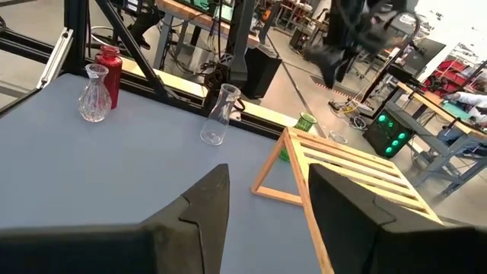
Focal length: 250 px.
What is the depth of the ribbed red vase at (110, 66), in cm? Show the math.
Actual size ≈ 10.9 cm
Endpoints: (104, 44), (118, 95)
Size in pixels = sqrt((118 - 104)^2 + (95 - 44)^2) = 53 px
Distance from the camera = focal length * actual size / size in pixels = 250 * 10.9 / 53 = 51.4 cm
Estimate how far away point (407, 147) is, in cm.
337.6
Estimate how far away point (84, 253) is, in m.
0.035
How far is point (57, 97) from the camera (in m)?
0.523
